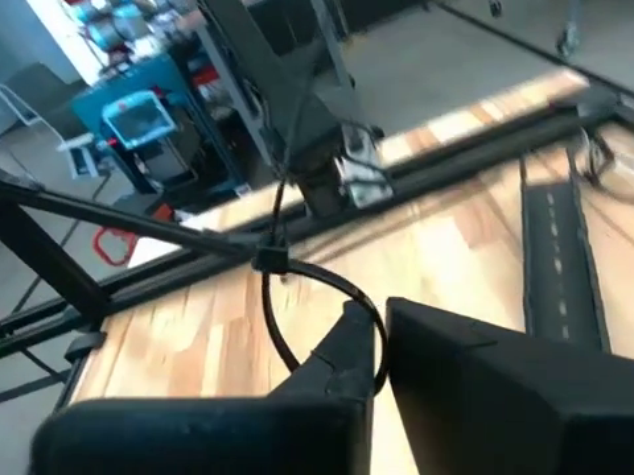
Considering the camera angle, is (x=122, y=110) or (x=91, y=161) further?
(x=91, y=161)

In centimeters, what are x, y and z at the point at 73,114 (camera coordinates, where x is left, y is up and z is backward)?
(144.8, 73.5, -260.3)

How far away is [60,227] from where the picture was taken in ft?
10.752

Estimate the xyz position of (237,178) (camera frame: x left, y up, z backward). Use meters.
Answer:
(0.457, 0.337, -2.487)

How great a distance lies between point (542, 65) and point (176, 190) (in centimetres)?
224.9

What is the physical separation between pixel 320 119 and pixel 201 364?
301mm

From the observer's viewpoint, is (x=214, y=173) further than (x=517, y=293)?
Yes

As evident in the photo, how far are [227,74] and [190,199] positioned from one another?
0.727 meters

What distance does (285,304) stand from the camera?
49.3 centimetres

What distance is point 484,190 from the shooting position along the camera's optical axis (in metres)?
0.504

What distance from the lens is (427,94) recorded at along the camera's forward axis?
8.733 ft

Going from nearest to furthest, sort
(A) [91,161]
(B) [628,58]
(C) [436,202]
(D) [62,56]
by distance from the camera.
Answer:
(C) [436,202]
(B) [628,58]
(A) [91,161]
(D) [62,56]

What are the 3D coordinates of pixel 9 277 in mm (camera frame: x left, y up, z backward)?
(2024, -267, -2894)

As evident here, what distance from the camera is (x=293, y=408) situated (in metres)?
0.036

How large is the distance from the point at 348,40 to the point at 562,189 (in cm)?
414.9

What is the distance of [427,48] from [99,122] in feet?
7.828

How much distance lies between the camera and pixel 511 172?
510mm

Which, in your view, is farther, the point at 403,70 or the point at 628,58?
the point at 403,70

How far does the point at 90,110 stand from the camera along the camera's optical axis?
2.223 meters

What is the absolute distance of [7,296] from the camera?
106.06 inches

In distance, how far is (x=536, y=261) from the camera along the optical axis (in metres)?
0.389

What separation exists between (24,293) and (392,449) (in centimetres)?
294.5

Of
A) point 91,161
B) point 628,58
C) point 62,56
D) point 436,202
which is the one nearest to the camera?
point 436,202
